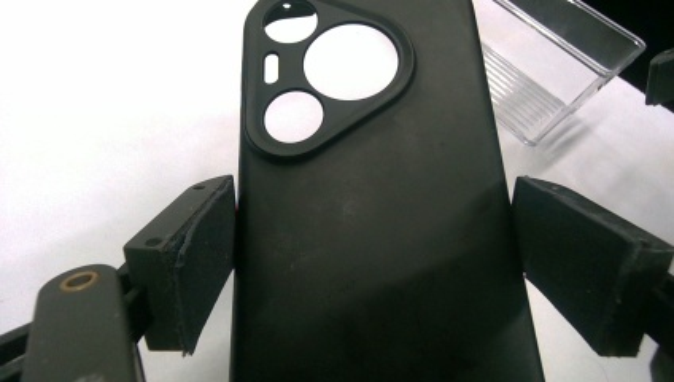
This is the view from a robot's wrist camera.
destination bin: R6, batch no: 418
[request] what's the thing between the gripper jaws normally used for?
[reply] It's a phone case, used to protect a phone from knocks and scratches.
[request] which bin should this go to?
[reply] It should go to bin R6.
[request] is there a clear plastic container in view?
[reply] Yes, at the top right.
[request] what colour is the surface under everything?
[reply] The surface is white.
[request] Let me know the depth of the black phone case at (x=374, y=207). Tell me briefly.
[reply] Estimated at 9.3 cm.
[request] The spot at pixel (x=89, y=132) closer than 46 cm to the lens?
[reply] Yep
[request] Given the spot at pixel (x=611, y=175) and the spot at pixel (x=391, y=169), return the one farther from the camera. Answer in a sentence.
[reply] The spot at pixel (x=611, y=175) is farther.
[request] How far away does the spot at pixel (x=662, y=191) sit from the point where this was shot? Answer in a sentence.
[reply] I'd estimate 29.0 cm.
